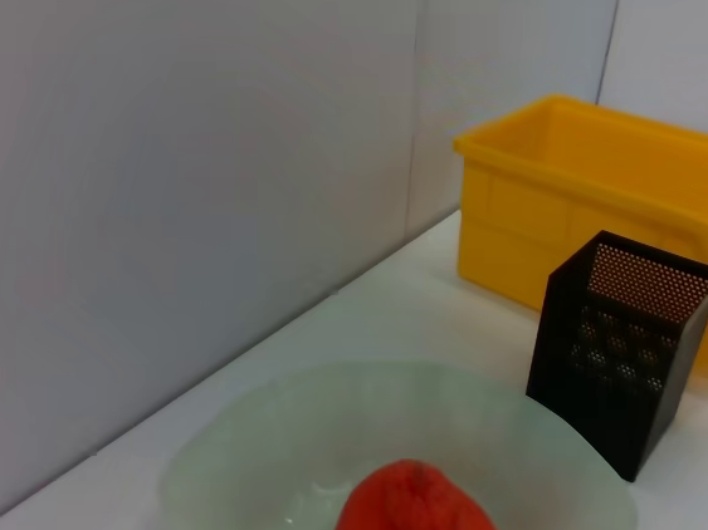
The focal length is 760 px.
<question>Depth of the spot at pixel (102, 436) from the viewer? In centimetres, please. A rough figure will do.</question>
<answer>45</answer>
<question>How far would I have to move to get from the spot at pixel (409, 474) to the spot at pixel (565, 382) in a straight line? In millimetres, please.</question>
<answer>139</answer>
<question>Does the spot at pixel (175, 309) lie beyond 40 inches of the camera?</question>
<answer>No</answer>
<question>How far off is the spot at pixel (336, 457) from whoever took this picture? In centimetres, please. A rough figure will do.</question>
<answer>43</answer>
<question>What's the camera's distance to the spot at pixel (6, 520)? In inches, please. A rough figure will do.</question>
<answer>16</answer>
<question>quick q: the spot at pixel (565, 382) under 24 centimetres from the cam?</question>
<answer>No</answer>
